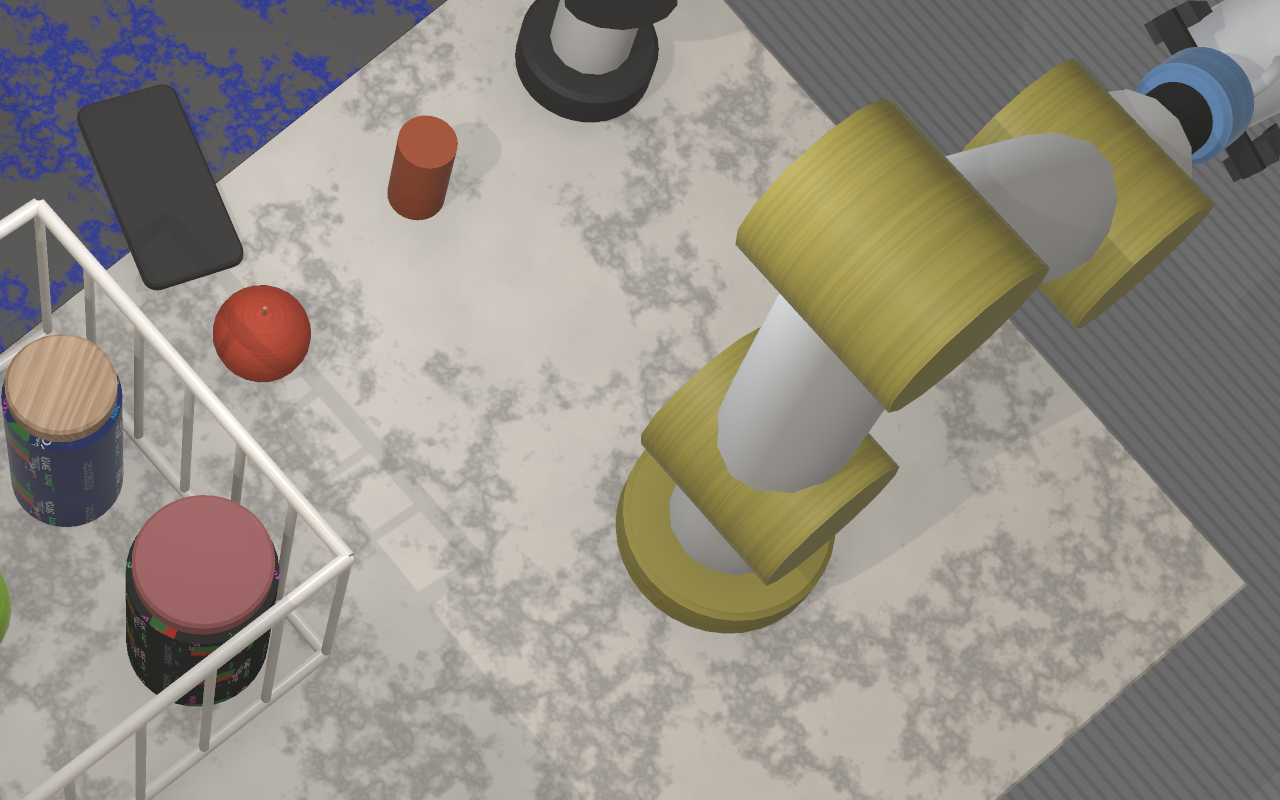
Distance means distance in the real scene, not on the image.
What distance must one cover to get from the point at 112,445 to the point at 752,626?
0.425 m

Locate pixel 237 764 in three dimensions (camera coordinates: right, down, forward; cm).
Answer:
(-24.7, 22.4, 149.5)

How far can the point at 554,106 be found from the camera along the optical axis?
1706mm

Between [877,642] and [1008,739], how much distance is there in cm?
10.6

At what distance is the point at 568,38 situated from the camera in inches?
65.73

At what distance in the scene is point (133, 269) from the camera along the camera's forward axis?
1611mm

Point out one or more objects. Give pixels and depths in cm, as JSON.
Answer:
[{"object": "cylinder", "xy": [422, 167], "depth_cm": 159.7}]

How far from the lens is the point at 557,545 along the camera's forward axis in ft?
5.218

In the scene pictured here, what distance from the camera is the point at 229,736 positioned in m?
1.493

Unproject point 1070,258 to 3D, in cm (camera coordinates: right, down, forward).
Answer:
(23.8, -7.8, 134.8)

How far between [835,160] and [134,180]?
24.18 inches

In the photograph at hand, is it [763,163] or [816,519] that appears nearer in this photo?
[816,519]

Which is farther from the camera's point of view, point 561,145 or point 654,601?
point 561,145

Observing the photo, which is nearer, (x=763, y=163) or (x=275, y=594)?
(x=275, y=594)

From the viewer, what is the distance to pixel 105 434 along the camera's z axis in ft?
4.665

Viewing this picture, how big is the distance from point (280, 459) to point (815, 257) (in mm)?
509

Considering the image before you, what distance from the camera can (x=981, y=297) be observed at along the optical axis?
1174mm

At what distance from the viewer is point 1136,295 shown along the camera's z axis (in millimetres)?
2730
